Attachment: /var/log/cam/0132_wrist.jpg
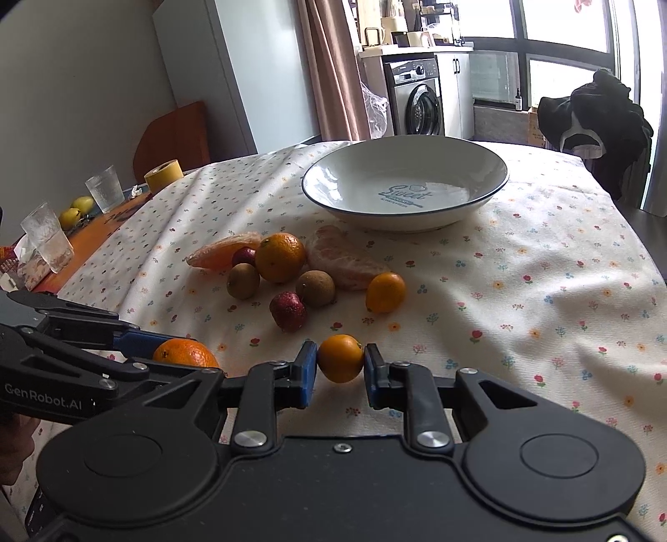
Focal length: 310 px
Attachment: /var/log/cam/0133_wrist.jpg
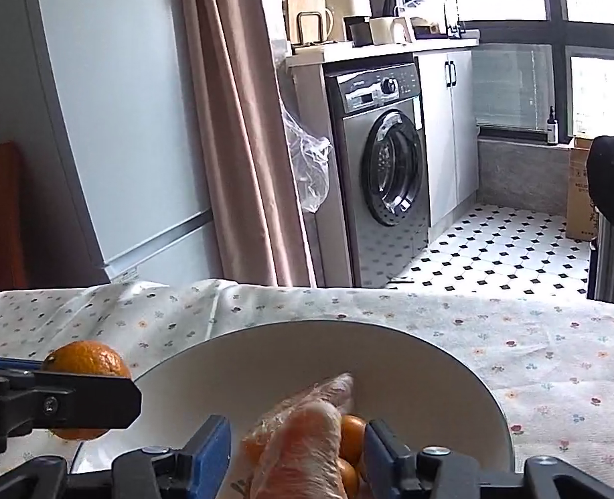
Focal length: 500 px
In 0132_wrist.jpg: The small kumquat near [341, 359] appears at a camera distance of 13 cm.
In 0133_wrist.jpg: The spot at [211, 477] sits 10 cm from the camera.
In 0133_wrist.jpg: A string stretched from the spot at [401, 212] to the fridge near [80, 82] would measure 130 cm.
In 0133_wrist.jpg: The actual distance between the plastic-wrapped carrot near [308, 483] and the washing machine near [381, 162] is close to 163 cm.
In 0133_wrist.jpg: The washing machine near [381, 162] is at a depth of 174 cm.
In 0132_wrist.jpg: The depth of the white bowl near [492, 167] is 27 cm.
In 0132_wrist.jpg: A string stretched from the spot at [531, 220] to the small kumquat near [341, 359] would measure 22 cm.
